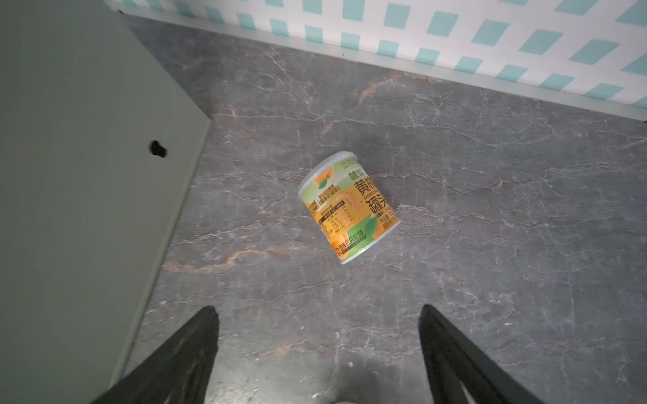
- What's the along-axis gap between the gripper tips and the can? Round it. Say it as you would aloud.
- Twelve centimetres
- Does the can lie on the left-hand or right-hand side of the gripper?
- Right
